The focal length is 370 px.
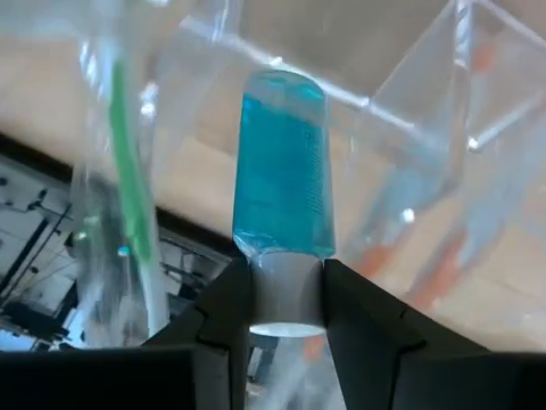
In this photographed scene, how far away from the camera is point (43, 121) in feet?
0.845

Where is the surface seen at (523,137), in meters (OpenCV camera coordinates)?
(0.103, -0.028, 0.157)

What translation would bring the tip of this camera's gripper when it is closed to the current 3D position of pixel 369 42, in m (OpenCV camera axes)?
(0.032, -0.081, 0.030)

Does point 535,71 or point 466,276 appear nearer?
point 535,71

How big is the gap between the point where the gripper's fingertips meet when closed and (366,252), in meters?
0.184

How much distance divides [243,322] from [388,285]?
273 millimetres

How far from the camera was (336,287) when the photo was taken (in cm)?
9.0

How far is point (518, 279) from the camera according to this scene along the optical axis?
25.1 cm

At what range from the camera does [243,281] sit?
0.088 m

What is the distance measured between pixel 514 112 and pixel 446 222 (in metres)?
0.087

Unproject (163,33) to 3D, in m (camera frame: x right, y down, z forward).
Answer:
(-0.050, -0.077, 0.163)

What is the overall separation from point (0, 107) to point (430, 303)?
0.379 metres

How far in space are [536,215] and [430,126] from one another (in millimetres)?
82

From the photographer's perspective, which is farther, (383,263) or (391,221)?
(383,263)

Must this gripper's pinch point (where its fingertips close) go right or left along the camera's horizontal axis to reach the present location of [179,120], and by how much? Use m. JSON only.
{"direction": "left", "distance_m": 0.059}

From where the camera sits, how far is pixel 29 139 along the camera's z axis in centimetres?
28.8

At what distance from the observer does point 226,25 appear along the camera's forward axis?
15.1 centimetres

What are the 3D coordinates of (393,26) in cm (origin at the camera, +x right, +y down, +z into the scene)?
(4.2, -6.3, 13.3)

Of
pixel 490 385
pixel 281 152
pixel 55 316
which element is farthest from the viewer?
pixel 55 316

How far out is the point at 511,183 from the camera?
181 mm

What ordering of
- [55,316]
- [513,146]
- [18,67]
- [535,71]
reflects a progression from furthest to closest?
[55,316] > [18,67] > [513,146] > [535,71]

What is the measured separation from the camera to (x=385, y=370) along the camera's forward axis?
0.216 feet

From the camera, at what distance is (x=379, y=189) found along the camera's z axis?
0.214 m

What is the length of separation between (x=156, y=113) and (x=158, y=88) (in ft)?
0.072

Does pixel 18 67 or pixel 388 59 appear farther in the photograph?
pixel 18 67

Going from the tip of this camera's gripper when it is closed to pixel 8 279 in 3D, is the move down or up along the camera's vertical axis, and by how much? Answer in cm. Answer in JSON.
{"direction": "down", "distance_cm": 51.8}

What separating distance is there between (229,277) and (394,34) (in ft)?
0.346
